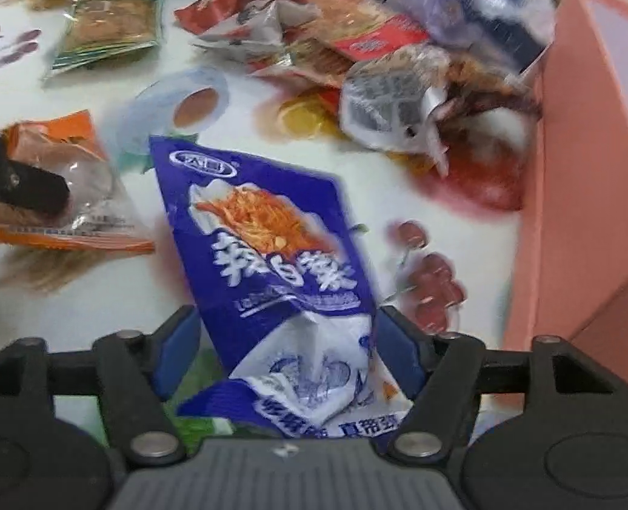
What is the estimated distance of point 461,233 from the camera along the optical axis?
0.258 meters

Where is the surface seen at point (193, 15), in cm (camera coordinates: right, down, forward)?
(-10.8, -21.6, 35.6)

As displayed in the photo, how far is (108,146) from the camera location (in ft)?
0.855

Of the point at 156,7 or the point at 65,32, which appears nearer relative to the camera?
the point at 65,32

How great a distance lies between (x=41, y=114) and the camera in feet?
0.888

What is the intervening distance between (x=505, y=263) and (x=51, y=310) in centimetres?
24.7

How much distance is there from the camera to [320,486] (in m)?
0.052

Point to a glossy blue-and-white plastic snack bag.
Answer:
(281, 281)

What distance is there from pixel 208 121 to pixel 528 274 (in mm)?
219

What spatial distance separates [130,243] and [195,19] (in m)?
0.251

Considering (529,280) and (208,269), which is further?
(529,280)

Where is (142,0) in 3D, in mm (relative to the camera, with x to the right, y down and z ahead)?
(-166, -246, 364)

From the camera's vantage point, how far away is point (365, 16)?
0.383 metres

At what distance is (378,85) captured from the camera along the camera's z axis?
0.275 meters

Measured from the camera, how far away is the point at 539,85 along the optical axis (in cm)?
31.6

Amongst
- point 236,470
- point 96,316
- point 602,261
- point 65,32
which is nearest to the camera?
point 236,470

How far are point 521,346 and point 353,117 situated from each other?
17.5 centimetres

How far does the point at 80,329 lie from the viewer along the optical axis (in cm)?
18.9
